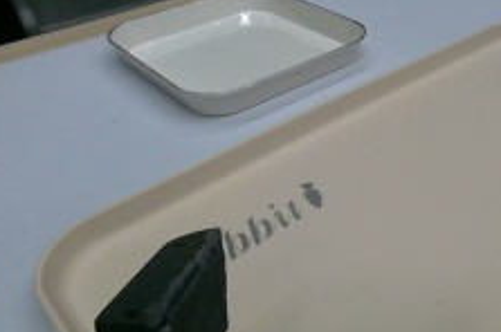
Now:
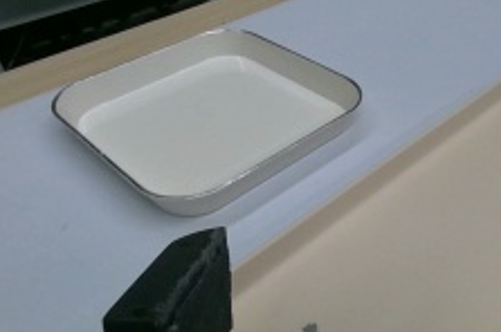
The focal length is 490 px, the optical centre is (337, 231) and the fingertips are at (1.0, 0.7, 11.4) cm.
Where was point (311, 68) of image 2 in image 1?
[324, 16]
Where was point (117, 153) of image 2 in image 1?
[160, 73]
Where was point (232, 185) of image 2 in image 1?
[252, 88]
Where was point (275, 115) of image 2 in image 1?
[290, 51]
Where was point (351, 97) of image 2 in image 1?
[357, 35]
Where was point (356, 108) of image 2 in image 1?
[359, 42]
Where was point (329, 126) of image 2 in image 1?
[333, 54]
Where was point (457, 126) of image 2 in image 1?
[447, 58]
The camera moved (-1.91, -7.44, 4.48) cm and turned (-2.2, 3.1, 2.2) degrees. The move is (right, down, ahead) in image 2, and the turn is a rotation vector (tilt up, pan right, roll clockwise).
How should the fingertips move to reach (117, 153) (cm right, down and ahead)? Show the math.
Match in image 1: (160, 73)
Lens distortion: small
Without the rotation = (160, 73) rotated by (2.2, -3.1, -2.2) degrees = (120, 56)
Parallax in y = 56 - 153 = -97 px
Pixels from centre = 56 - 231 = -175 px
Depth = (focal length * move down - pixels from centre * move ahead) / parallax = (490 * (-7.44) - (-175) * 4.48) / (-97) = (-3645.6 - (-784)) / (-97) = -2861.6 / (-97) = 29.5 cm
Right of the camera = (x - centre x) * depth / focal length = (117 - 337) * 29.5 / 490 = -13.2 cm
Down from the camera = (y - centre y) * depth / focal length = (153 - 231) * 29.5 / 490 = -4.7 cm
From the fingertips = (right, down, depth) - fingertips = (-13.2, -4.7, 29.5) - (1.0, 0.7, 11.4) = (-14.2, -5.4, 18.1) cm
Between the fingers? no
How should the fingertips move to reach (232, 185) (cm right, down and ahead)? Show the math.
Match in image 1: (252, 88)
Lens distortion: small
Without the rotation = (252, 88) rotated by (2.2, -3.1, -2.2) degrees = (217, 70)
Parallax in y = 70 - 185 = -115 px
Pixels from centre = 70 - 231 = -161 px
Depth = (focal length * move down - pixels from centre * move ahead) / parallax = (490 * (-7.44) - (-161) * 4.48) / (-115) = (-3645.6 - (-721.28)) / (-115) = -2924.32 / (-115) = 25.4 cm
Right of the camera = (x - centre x) * depth / focal length = (232 - 337) * 25.4 / 490 = -5.4 cm
Down from the camera = (y - centre y) * depth / focal length = (185 - 231) * 25.4 / 490 = -2.4 cm
From the fingertips = (right, down, depth) - fingertips = (-5.4, -2.4, 25.4) - (1.0, 0.7, 11.4) = (-6.4, -3.1, 14.0) cm
Between the fingers? no
